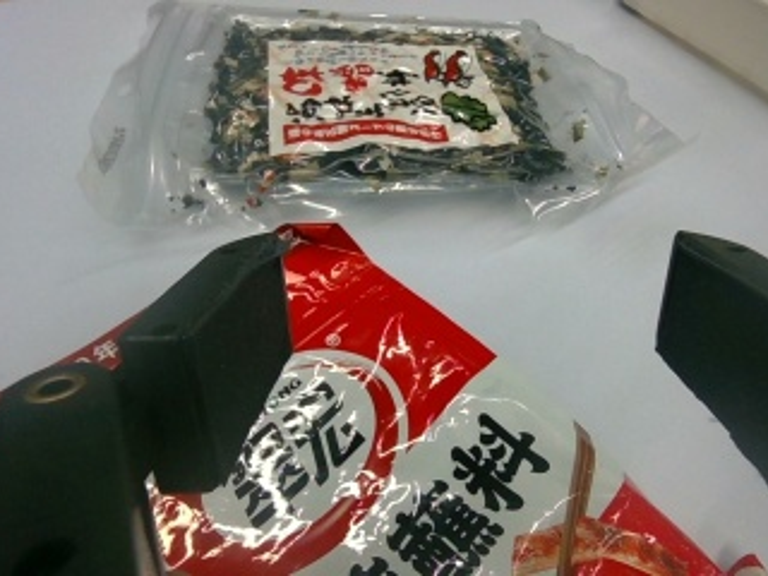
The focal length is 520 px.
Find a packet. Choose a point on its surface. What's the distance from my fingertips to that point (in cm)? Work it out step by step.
Where the fingertips would meet: pixel (464, 266), depth ≈ 10.8 cm
Packet: pixel (277, 114), depth ≈ 24.8 cm
Ahead = object depth - fingertip depth = 24.8 - 10.8 = 14.0 cm
Right of the fingertips ≈ -8.3 cm
Down from the fingertips ≈ -7.9 cm
Distance = sqrt(ahead^2 + right^2 + down^2) = sqrt(14.0^2 + (-8.3)^2 + (-7.9)^2) = 18.1 cm
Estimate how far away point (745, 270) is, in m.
0.09
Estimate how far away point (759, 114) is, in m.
0.34
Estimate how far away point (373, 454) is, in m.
0.17
